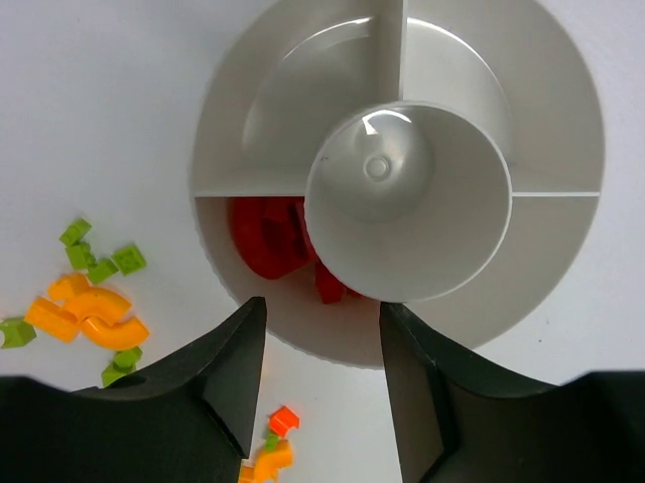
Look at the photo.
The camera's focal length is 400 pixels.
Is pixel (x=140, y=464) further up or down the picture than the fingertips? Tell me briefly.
Pixel (x=140, y=464) is further down in the picture.
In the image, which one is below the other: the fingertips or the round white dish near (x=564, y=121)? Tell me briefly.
In the image, the fingertips are below the round white dish near (x=564, y=121).
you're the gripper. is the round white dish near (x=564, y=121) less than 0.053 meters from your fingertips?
No
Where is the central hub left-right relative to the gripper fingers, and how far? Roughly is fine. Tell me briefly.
0.04 meters right, approximately.
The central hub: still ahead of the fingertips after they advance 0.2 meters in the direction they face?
No
